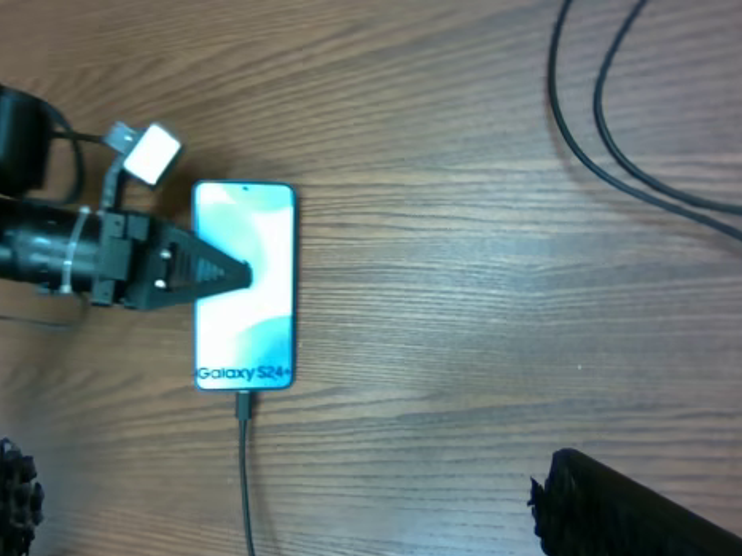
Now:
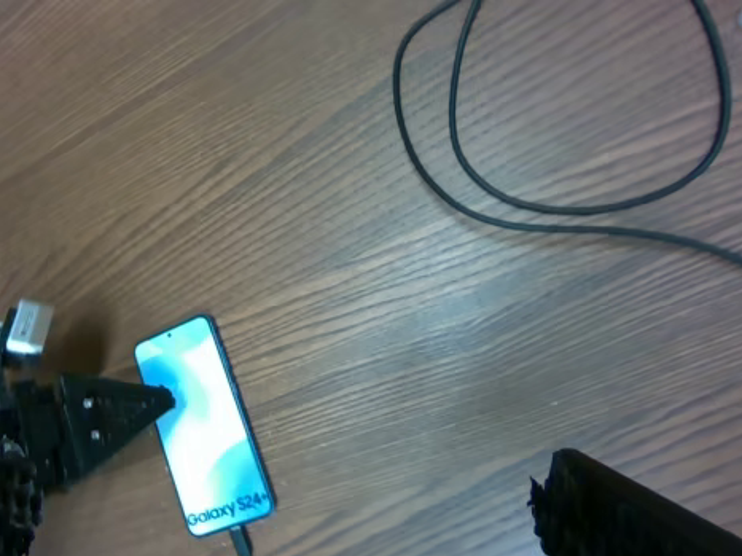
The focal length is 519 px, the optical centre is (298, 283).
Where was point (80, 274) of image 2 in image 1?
[179, 88]
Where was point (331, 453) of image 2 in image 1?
[354, 335]
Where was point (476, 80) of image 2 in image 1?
[650, 31]
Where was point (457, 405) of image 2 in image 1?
[488, 335]
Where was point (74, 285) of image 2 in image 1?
[170, 97]
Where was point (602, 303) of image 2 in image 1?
[669, 295]
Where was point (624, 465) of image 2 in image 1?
[619, 445]
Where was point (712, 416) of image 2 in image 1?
[722, 432]
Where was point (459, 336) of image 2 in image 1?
[517, 275]
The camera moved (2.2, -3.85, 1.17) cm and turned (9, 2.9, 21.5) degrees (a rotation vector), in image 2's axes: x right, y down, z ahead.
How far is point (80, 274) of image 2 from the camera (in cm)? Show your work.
In image 1: (179, 88)
Lens distortion: small
With the camera's turn undone = (179, 88) rotated by (-9, -2.9, -21.5) degrees = (109, 232)
Parallax in y = 232 − 274 = -42 px
Pixels from centre = 232 − 283 = -51 px
Depth = (focal length × move down − pixels from centre × move ahead) ÷ parallax = (519 × (-3.85) − (-51) × 1.17) ÷ (-42) = (-1998.15 − (-59.67)) ÷ (-42) = -1938.48 ÷ (-42) = 46.2 cm
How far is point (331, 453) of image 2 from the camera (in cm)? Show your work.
In image 1: (354, 335)
Lens distortion: small
With the camera's turn undone = (354, 335) rotated by (-9, -2.9, -21.5) degrees = (360, 397)
Parallax in y = 397 − 453 = -56 px
Pixels from centre = 397 − 283 = 114 px
Depth = (focal length × move down − pixels from centre × move ahead) ÷ parallax = (519 × (-3.85) − 114 × 1.17) ÷ (-56) = (-1998.15 − 133.38) ÷ (-56) = -2131.53 ÷ (-56) = 38.1 cm
